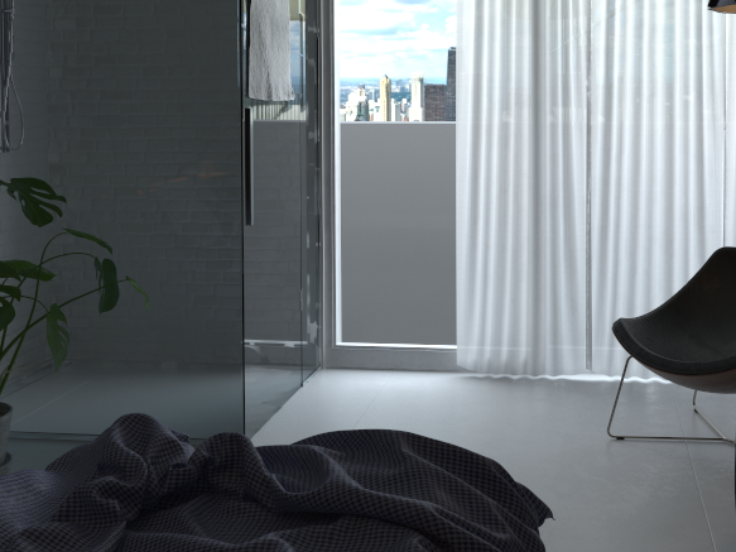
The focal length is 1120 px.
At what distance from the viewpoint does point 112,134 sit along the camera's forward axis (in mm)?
4255

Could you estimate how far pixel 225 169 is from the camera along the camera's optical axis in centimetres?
419

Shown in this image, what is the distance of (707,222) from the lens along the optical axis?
4981mm

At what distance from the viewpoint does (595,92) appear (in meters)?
4.97

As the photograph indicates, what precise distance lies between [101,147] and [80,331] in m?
0.71

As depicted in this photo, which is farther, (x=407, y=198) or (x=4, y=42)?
(x=407, y=198)

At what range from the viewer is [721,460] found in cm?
405

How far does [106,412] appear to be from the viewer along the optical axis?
14.6 feet

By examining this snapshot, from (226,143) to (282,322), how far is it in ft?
3.09

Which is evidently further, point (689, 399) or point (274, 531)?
point (689, 399)

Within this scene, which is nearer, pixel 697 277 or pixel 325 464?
pixel 325 464

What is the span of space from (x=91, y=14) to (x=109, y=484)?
8.20 ft

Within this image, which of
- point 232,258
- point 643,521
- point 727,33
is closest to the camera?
point 643,521

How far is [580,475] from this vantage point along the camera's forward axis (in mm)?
3935

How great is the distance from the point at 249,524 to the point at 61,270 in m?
2.47

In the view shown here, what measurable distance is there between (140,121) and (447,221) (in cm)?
168

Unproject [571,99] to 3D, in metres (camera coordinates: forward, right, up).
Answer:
(5.02, 0.93, 0.81)

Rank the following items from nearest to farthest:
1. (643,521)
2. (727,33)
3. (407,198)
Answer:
1. (643,521)
2. (727,33)
3. (407,198)

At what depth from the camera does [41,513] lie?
2214mm

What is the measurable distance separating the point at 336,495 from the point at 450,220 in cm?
338

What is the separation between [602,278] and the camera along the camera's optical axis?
506 cm

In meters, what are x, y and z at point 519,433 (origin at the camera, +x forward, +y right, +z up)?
(4.41, 0.59, -0.61)

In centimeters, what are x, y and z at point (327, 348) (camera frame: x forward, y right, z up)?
(548, -19, -34)
